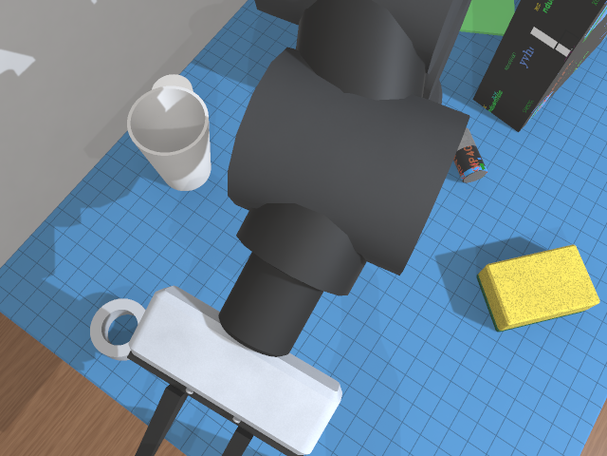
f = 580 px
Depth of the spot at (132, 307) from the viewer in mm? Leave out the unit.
518

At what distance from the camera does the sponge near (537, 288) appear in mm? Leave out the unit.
513

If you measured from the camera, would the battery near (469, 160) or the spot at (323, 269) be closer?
spot at (323, 269)

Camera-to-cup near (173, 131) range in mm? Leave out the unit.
569

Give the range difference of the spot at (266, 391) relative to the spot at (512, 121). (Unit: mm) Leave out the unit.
-258

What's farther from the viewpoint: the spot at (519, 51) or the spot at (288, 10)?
spot at (519, 51)

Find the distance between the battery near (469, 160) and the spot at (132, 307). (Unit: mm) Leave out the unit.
348

